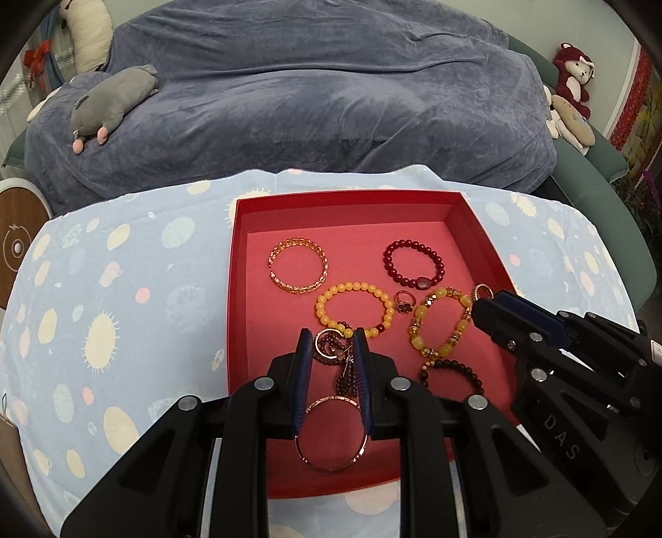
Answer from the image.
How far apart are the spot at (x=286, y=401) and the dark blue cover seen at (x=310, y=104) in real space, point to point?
28.9 inches
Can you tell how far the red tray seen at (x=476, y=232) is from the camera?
9.4 inches
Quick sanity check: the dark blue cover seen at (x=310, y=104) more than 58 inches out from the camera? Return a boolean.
False
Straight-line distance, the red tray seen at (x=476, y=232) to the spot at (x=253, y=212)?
9.1 inches
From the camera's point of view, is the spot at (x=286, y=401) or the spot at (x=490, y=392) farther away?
The spot at (x=490, y=392)
